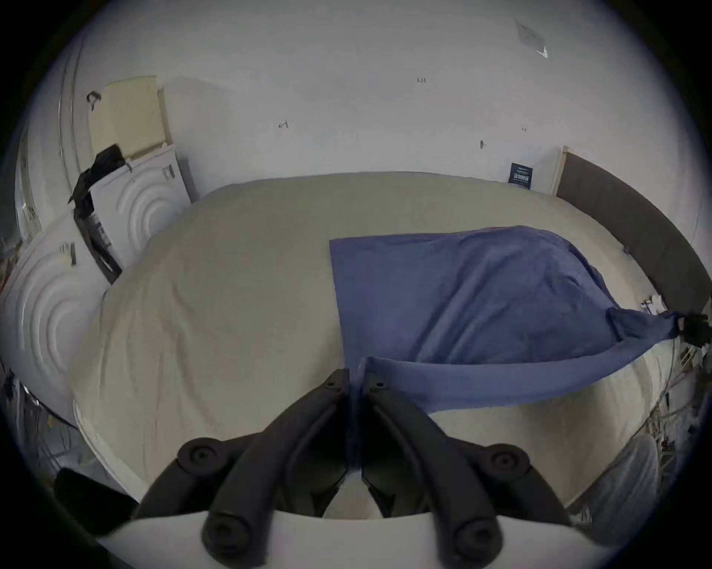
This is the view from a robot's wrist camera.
* **farther from viewpoint the spot at pixel <243, 418> vs the spot at pixel <240, 355>:** The spot at pixel <240, 355>.
* **depth to the spot at pixel <425, 177>:** 802 millimeters.
* **farther from viewpoint the spot at pixel <355, 233> vs the spot at pixel <191, 214>:** The spot at pixel <191, 214>.
* **measured distance the spot at pixel <191, 214> to the spot at pixel <251, 222>:** 424 millimeters.
* **3D distance between the spot at pixel <425, 177> and the spot at pixel <240, 355>:** 912 millimeters.
* **depth at the spot at pixel <251, 222>:** 512 millimeters.
* **the spot at pixel <356, 234> camera distance:** 427 millimeters.
* **the spot at pixel <243, 418> to the spot at pixel <356, 234> dist:** 375 millimeters.
